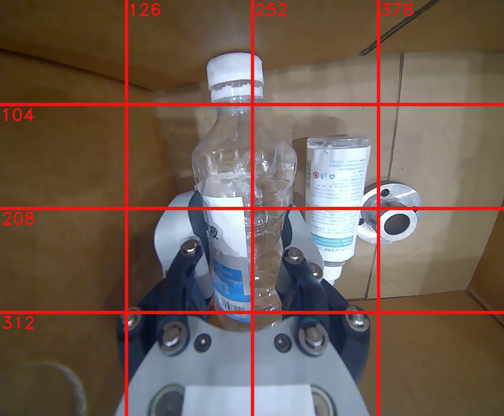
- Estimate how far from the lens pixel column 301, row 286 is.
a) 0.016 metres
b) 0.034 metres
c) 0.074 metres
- c) 0.074 metres
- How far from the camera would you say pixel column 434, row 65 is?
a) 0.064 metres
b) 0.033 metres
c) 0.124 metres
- c) 0.124 metres
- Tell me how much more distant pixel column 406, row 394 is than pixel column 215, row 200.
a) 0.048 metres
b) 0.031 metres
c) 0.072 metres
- b) 0.031 metres
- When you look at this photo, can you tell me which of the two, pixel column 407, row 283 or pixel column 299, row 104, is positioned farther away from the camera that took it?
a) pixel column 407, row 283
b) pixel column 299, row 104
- a) pixel column 407, row 283
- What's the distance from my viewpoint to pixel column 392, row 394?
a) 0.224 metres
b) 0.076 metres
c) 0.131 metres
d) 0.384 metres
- c) 0.131 metres
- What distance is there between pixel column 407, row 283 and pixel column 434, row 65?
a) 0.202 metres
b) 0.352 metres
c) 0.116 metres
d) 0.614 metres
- a) 0.202 metres
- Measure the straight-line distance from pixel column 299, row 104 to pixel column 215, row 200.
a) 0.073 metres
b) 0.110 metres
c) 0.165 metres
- b) 0.110 metres
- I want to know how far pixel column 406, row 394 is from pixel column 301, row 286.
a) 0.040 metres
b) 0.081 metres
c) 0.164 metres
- c) 0.164 metres
